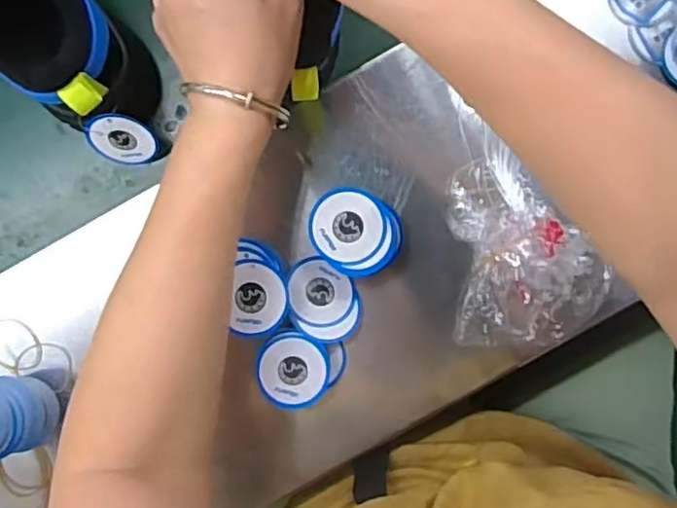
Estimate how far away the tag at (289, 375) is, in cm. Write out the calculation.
Edges: (292, 330), (292, 409)
True span ≈ 5.4 cm
Span in the image = 409 − 330 = 79 px
Focal length ≈ 650 px
Distance from the camera = focal length × true span / span in the image = 650 × 5.4 / 79 = 44.4 cm
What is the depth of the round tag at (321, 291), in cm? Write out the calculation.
Edges: (318, 256), (318, 326)
True span ≈ 4.8 cm
Span in the image = 326 − 256 = 70 px
Distance from the camera = focal length × true span / span in the image = 650 × 4.8 / 70 = 44.6 cm
